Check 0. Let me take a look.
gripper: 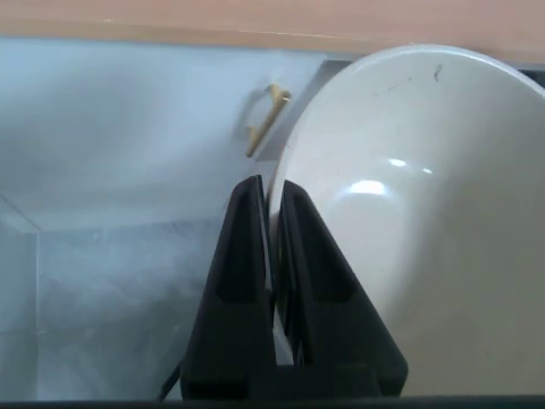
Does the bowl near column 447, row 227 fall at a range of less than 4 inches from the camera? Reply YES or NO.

NO.

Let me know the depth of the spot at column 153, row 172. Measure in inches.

22.7 inches.

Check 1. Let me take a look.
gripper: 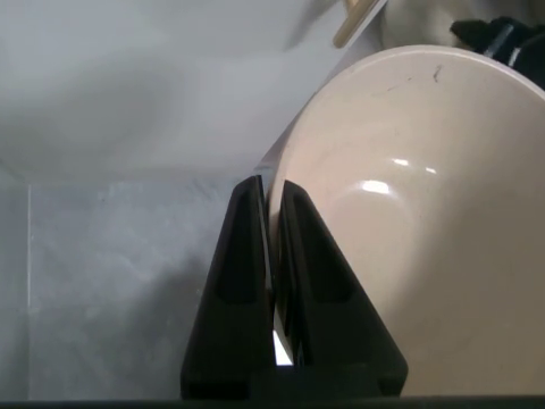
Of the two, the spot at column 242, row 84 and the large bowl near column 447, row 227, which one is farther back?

The spot at column 242, row 84.

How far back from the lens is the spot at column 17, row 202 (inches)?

25.3 inches.

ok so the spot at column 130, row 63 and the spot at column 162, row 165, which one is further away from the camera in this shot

The spot at column 162, row 165.

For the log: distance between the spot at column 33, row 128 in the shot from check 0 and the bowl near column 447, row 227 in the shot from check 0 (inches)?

16.0 inches.

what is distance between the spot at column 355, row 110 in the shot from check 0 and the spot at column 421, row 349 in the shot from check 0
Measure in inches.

4.4 inches.

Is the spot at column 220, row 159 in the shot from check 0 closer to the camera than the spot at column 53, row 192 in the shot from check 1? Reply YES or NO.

YES.

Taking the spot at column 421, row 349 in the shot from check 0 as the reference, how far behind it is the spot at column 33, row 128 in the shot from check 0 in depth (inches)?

8.1 inches.

